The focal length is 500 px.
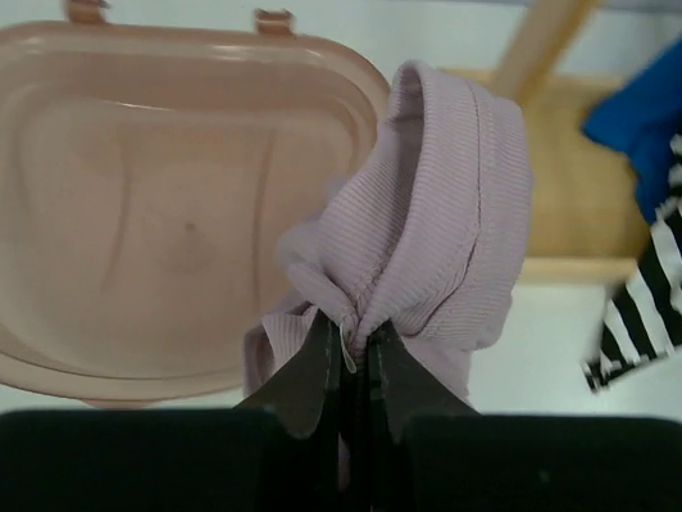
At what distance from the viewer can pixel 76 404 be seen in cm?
46.6

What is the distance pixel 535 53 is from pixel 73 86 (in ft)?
1.497

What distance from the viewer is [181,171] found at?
21.72 inches

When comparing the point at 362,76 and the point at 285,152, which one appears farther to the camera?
the point at 285,152

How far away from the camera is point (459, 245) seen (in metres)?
0.126

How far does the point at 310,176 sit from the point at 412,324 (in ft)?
1.418

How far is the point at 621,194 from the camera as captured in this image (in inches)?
22.00

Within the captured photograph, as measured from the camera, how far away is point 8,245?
49.3 centimetres

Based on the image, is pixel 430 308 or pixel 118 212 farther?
pixel 118 212

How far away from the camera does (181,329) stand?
1.629 feet

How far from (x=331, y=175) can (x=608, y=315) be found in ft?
1.086

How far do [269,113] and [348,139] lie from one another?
96mm

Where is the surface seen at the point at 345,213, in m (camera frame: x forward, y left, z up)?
(0.129, -0.001, 0.011)

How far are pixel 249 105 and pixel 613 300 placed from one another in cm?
44.5

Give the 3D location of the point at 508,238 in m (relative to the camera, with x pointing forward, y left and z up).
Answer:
(0.132, -0.045, 0.005)

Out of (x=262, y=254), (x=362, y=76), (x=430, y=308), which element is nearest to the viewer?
(x=430, y=308)

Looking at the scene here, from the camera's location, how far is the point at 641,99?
54.5 cm

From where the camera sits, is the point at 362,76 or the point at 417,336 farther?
the point at 362,76

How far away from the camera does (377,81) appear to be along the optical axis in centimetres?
47.8

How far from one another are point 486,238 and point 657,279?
1.465 ft

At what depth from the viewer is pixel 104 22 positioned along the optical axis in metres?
0.480

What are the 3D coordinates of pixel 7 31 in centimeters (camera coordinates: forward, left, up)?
(47.8, 31.0, 20.8)

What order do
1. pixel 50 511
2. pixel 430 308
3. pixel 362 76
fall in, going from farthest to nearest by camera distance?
pixel 362 76
pixel 430 308
pixel 50 511
